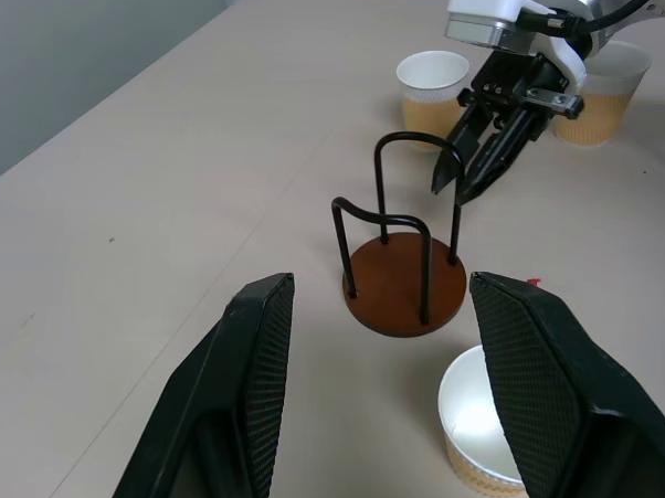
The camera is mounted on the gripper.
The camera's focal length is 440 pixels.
Between the spot at [636, 176] and the spot at [526, 328], the lens is nearest to the spot at [526, 328].
Measured from the camera, the spot at [536, 449] is 0.071 m away.
From the lens, the spot at [265, 304] is about 0.078 m away.
As the crow flies, the spot at [250, 205] to the spot at [636, 176] is 0.375 m.
Taking the spot at [562, 382] as the reference, the spot at [293, 179] is farther away by 0.409 m.
From the viewpoint of this photo, the spot at [250, 205] is 0.455 m away.
